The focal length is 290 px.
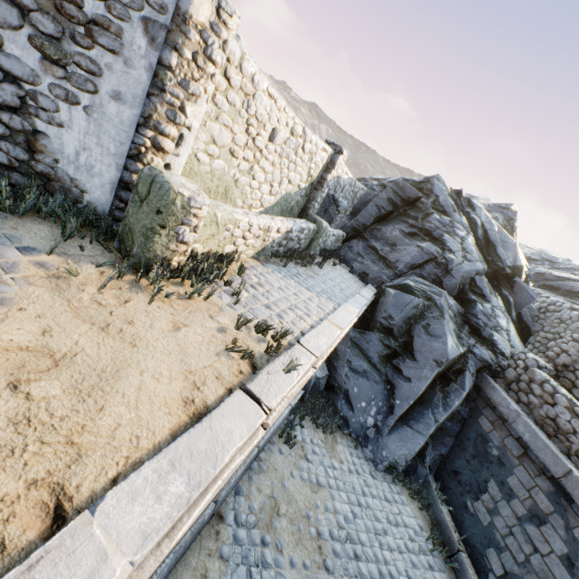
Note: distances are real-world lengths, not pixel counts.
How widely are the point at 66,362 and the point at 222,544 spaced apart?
14.1ft

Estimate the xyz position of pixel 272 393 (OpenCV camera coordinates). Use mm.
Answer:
(-172, 1031, 2896)

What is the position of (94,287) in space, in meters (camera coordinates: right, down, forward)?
(-2.03, -0.02, 3.04)

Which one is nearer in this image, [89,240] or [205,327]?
[205,327]

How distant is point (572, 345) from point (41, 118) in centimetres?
1208

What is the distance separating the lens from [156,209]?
3.40 m

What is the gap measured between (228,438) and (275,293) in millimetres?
3410

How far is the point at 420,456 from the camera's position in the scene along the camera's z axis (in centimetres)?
825

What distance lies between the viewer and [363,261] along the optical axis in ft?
36.9

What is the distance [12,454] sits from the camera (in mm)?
1598

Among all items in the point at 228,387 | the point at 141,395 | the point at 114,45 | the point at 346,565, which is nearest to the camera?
the point at 141,395

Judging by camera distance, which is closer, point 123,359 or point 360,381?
point 123,359

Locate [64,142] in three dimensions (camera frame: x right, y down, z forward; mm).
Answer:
(-2790, -1828, 3632)

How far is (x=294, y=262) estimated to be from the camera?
7.95m

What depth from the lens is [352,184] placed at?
11991mm

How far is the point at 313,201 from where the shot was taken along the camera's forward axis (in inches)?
358

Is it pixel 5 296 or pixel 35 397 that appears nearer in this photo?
pixel 35 397

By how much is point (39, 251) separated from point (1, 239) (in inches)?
12.4

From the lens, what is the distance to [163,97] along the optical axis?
3.51 metres

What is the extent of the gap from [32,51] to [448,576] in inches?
439

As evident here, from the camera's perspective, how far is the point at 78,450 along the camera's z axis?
1770mm

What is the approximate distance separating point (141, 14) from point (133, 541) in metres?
4.66

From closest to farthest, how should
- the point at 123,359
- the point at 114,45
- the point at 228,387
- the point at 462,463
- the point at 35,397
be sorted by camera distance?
the point at 35,397 < the point at 123,359 < the point at 228,387 < the point at 114,45 < the point at 462,463
